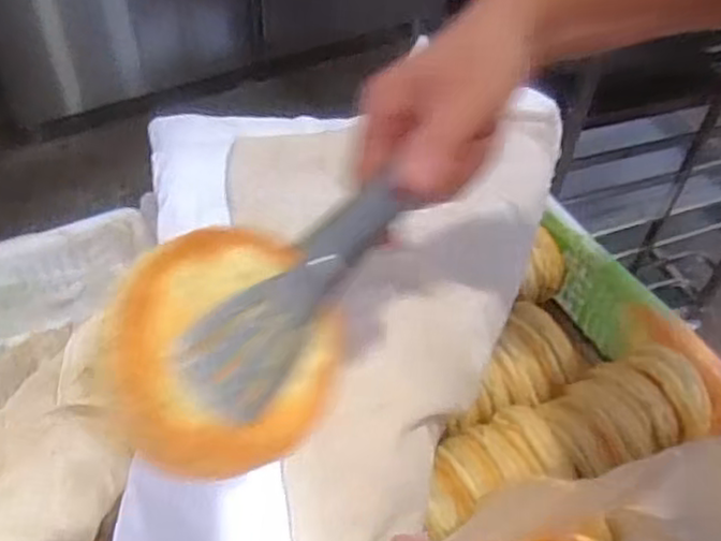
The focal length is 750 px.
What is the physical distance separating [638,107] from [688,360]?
0.706 meters

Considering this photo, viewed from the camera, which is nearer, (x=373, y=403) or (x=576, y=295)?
(x=373, y=403)

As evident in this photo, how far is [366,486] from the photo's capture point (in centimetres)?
49.9

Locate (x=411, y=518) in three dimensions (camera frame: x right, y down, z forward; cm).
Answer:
(3.7, 17.8, 53.7)

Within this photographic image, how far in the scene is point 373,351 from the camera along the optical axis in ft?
1.830

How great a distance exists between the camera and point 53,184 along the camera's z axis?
247.9 centimetres

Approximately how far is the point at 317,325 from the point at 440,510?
1.112 ft

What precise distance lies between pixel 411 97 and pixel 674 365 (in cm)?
43.5

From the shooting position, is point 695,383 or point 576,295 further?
point 576,295

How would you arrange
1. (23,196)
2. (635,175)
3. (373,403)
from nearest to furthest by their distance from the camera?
(373,403) < (635,175) < (23,196)

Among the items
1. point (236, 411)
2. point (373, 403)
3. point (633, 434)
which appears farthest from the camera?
point (633, 434)

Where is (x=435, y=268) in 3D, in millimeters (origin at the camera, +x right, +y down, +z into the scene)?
(63, -1, 632)

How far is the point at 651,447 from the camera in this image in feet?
2.175

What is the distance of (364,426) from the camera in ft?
1.692

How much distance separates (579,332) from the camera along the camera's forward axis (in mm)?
843

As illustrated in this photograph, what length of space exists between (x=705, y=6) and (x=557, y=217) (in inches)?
15.32

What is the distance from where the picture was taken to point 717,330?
6.182ft

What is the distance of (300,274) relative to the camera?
326 millimetres

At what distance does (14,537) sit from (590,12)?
513mm

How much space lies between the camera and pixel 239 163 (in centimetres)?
67.6

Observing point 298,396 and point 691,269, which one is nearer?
point 298,396

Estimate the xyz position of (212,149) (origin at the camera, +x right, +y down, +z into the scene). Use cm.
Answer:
(-14.4, -11.8, 73.1)

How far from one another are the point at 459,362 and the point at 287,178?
239 millimetres
